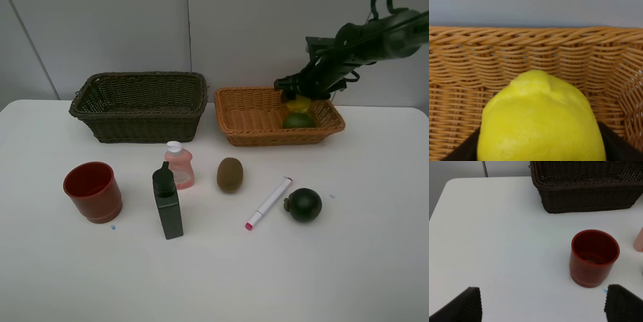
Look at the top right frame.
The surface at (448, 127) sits 23.6 centimeters from the camera.
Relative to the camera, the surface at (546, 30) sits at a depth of 18.8 centimeters.
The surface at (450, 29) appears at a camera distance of 19.0 centimeters.
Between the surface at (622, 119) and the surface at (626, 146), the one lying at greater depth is the surface at (622, 119).
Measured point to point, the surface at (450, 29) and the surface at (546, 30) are 9.0 centimeters apart.
